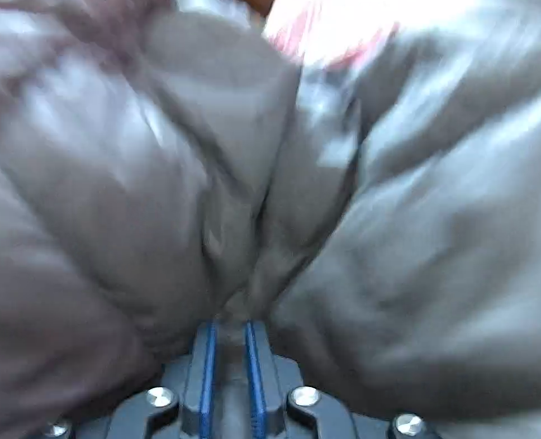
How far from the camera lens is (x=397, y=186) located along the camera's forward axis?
96 millimetres

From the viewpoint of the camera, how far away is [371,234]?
9.3cm

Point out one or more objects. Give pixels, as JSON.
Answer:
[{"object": "jacket", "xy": [55, 210]}]

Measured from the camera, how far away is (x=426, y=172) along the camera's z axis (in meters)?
0.092

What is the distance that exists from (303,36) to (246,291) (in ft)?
0.915

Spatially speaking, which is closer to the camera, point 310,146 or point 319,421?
point 319,421

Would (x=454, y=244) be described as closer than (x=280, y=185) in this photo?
Yes

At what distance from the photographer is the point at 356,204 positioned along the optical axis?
104 millimetres

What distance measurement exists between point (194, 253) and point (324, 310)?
4.4cm

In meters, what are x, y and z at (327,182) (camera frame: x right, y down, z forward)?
(0.019, -0.012, 0.111)

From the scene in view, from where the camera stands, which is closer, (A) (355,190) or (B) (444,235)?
(B) (444,235)

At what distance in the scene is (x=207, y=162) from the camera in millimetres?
119

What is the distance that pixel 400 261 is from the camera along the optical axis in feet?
0.278

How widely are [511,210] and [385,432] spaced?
59 millimetres

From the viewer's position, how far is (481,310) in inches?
2.62

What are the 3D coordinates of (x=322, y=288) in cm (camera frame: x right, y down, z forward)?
(1.5, 2.0, 9.8)

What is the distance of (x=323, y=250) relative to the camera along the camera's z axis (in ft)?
0.339
